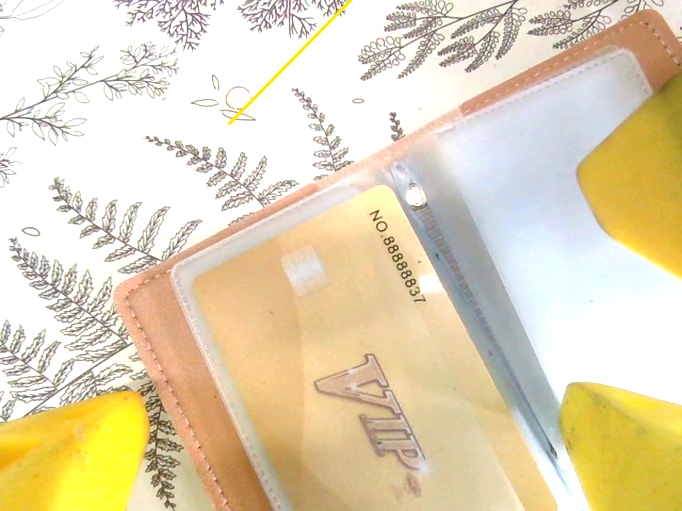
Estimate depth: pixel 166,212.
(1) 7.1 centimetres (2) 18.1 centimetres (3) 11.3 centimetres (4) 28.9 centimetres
3
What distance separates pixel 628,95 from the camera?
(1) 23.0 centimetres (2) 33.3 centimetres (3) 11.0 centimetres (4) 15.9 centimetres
3
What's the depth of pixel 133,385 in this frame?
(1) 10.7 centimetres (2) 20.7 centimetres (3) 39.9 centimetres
1
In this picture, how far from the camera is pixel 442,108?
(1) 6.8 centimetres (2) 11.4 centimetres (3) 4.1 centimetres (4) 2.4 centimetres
2
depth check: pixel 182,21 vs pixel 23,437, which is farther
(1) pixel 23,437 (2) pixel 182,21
2
